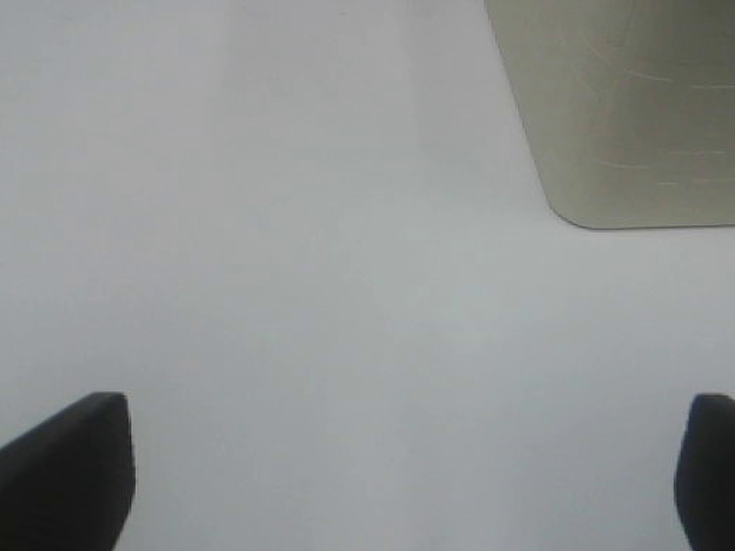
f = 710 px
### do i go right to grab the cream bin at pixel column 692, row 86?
Yes

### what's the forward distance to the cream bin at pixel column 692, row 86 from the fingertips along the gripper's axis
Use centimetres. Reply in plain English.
Projected onto the approach axis, the distance from the fingertips to the cream bin at pixel column 692, row 86 comes to 27.6 cm.

